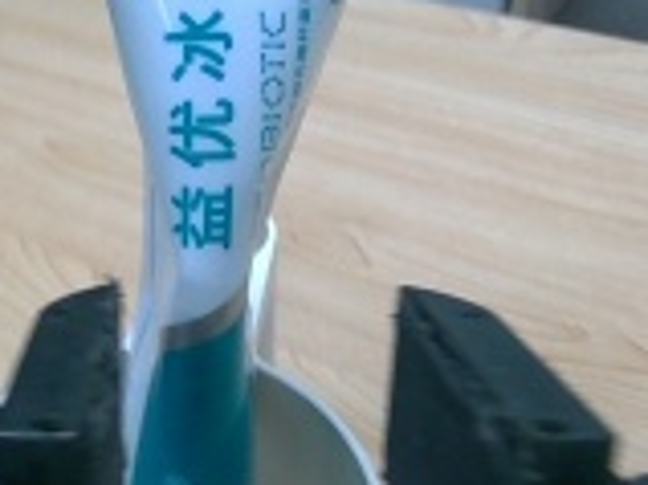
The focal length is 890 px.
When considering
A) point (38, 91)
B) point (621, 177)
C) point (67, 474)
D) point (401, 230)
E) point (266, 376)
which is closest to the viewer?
point (67, 474)

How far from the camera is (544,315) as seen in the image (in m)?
0.300

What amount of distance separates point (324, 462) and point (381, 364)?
133 mm

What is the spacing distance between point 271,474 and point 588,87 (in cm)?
28.9

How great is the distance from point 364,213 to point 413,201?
0.064 feet

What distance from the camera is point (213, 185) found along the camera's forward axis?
91 mm

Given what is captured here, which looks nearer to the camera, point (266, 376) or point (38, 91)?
point (266, 376)

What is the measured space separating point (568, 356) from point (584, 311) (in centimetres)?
2.2

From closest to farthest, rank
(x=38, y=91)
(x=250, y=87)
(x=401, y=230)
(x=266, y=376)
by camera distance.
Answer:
(x=250, y=87), (x=266, y=376), (x=401, y=230), (x=38, y=91)

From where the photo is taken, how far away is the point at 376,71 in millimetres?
417

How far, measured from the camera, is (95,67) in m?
0.425

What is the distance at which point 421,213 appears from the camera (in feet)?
1.110

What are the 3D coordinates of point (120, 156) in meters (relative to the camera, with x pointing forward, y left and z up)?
(0.368, 0.086, 0.036)

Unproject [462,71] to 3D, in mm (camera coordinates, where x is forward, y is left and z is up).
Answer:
(415, -59, 76)

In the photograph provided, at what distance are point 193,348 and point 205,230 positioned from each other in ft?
0.046

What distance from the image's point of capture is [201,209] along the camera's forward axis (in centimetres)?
9.1

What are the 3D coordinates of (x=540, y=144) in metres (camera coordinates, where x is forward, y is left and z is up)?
(0.371, -0.083, 0.038)

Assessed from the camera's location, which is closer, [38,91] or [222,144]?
[222,144]

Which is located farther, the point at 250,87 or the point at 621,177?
the point at 621,177

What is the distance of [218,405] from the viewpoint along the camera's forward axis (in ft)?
0.335

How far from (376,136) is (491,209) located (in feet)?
0.203

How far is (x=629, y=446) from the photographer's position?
261 millimetres

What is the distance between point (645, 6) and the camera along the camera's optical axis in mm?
1689
